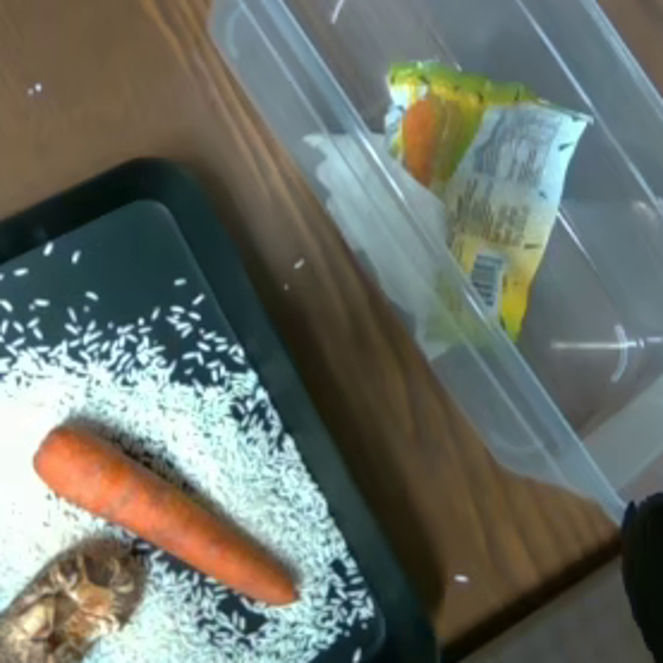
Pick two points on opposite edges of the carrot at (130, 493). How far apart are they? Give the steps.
Physical size ≈ 13.2 cm
Edge pixels: (40, 445), (293, 582)
Apparent size = √((293 − 40)² + (582 − 445)²) = 288 px
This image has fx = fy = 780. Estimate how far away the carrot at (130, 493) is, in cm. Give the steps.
Depth = focal length × physical size ÷ apparent size = 780 × 13.2 ÷ 288 = 35.8 cm
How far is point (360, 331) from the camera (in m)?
0.40
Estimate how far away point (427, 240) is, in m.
0.32
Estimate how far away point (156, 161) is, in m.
0.37
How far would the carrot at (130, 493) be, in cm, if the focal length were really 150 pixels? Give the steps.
Depth = focal length × physical size ÷ apparent size = 150 × 13.2 ÷ 288 = 6.9 cm
